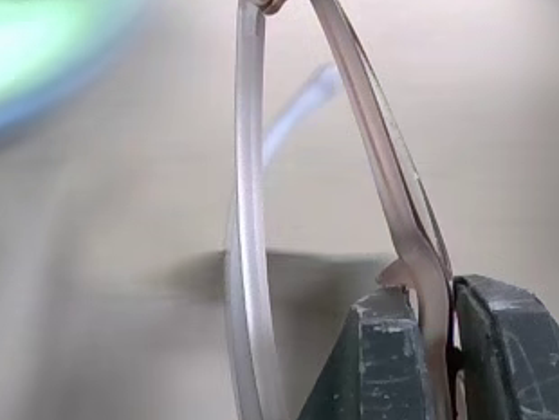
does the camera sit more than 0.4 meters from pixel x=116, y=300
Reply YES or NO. NO
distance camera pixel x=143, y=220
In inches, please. approx. 8.0 inches
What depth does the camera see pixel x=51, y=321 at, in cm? approx. 18.2 centimeters
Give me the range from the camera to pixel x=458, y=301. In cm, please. approx. 8.9 centimeters
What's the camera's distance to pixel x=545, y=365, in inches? approx. 2.8 inches
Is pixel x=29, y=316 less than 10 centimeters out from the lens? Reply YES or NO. NO
